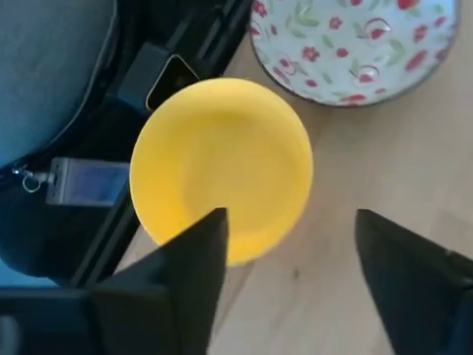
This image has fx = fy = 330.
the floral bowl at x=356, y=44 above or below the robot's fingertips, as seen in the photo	above
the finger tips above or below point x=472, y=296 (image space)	above
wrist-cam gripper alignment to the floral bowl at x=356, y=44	right by 6 cm, then up by 7 cm
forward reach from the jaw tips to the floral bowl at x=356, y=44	17 cm
